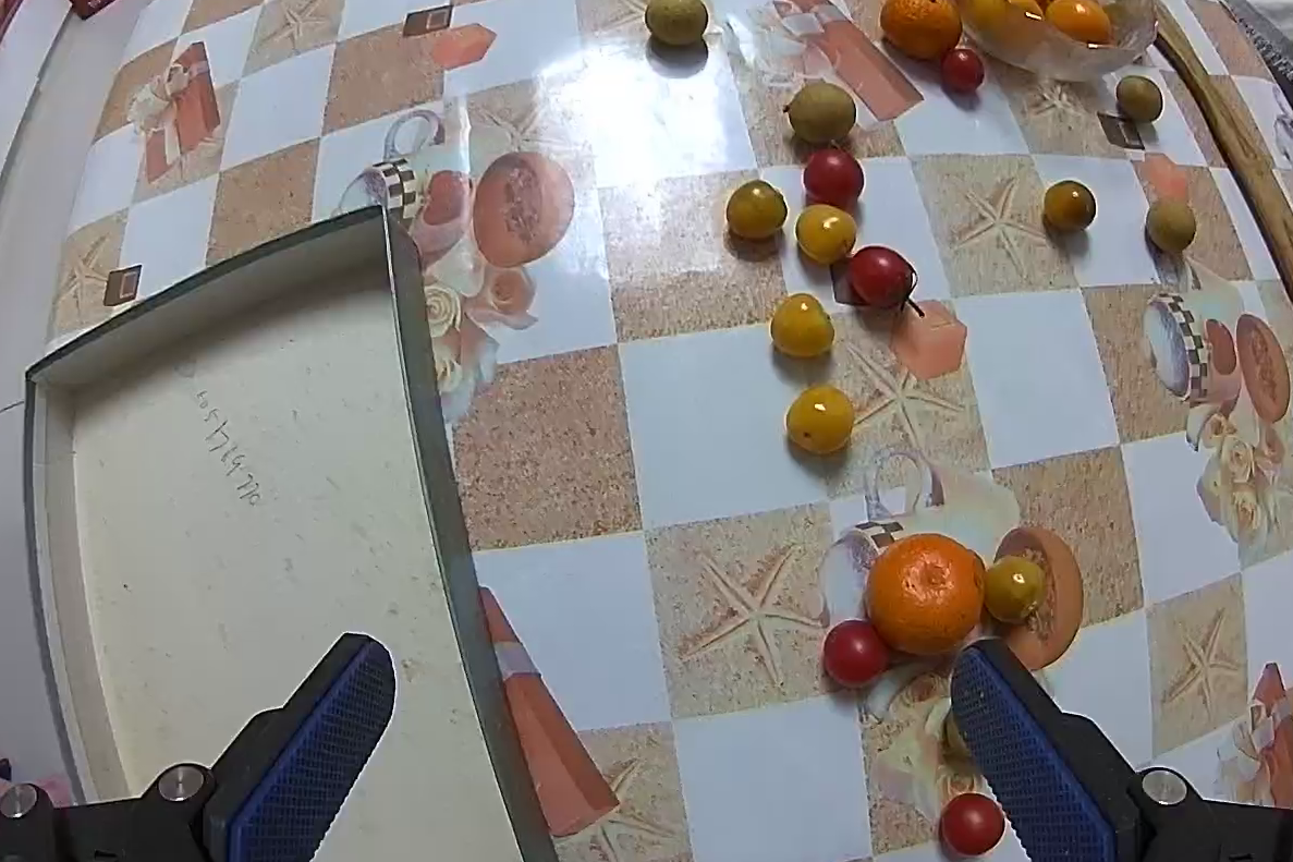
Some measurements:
Operator: Which way should I slide the picture under the crop box to centre the tray seen at <241, 492>, left or right?
Robot: right
Operator: If the screen darkens row by row starting at the top, which of the orange seen at <925, 580> or the small yellow tomato seen at <799, 325> goes dark first?
Robot: the small yellow tomato
Operator: Plotting raw top-origin pixel (x, y) centers on a standard y-up chart, which point sits nearer the chart's bottom, the orange seen at <925, 580> or the yellow cherry tomato seen at <822, 417>?
Robot: the yellow cherry tomato
